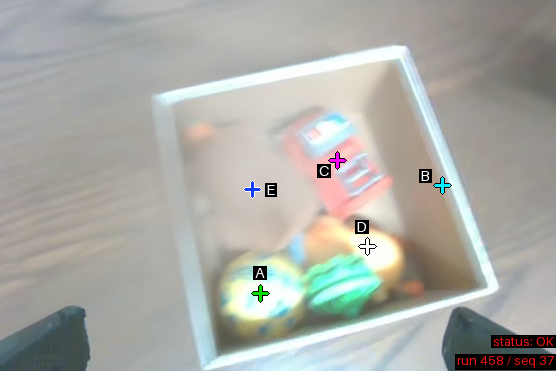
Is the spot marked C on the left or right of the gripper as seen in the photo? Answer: right
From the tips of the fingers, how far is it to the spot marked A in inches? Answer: 6.3 in
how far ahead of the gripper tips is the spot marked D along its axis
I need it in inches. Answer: 6.7 in
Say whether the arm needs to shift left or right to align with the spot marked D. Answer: right
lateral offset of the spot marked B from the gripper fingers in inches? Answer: right 5.0 in
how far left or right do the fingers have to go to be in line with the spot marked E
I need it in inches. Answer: left 0.2 in
